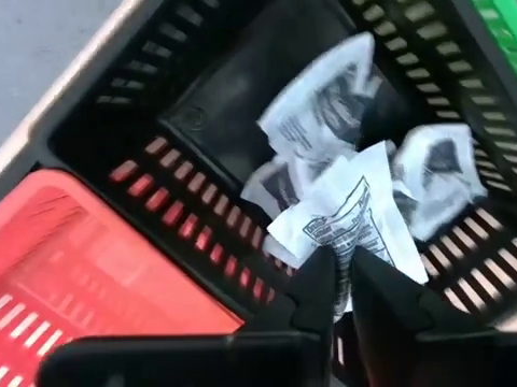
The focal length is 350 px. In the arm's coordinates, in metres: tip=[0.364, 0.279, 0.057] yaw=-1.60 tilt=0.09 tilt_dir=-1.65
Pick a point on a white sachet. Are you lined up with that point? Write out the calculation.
White sachet: pixel (352, 219)
Going straight down, the gripper lands at: (319, 201)
Error right in the image ~ 0.003 m
Error up in the image ~ 0.014 m (measured in the arm's xy plane; from this camera angle, the point appears below the landing spot)
Image right, in the arm's axes = (cos(yaw), sin(yaw)) = (cos(-1.60), sin(-1.60)) = (-0.029, -1.000)
Image up, in the arm's axes = (-sin(yaw), cos(yaw)) = (1.000, -0.029)
Move = error right * image right + error up * image up = 0.003 * (-0.029, -1.000) + 0.014 * (1.000, -0.029) = (0.014, -0.003) m
Goal = tip + move = (0.364, 0.279) + (0.014, -0.003) = (0.378, 0.276) m
Distance to move = sqrt(0.014**2 + (-0.003)**2) = 0.014 m
Lined up (within 0.02 m)? 0.014 < 0.02, so yes
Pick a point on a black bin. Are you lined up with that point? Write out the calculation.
Black bin: pixel (153, 108)
Going straight down, the gripper lands at: (319, 201)
Error right in the image ~ -0.063 m
Error up in the image ~ 0.043 m
Image right, in the arm's axes = (cos(yaw), sin(yaw)) = (cos(-1.60), sin(-1.60)) = (-0.029, -1.000)
Image up, in the arm's axes = (-sin(yaw), cos(yaw)) = (1.000, -0.029)
Move = error right * image right + error up * image up = -0.063 * (-0.029, -1.000) + 0.043 * (1.000, -0.029) = (0.045, 0.062) m
Goal = tip + move = (0.364, 0.279) + (0.045, 0.062) = (0.409, 0.341) m
Distance to move = sqrt(0.045**2 + 0.062**2) = 0.077 m
Lined up (within 0.02 m)? 0.077 >= 0.02, so no
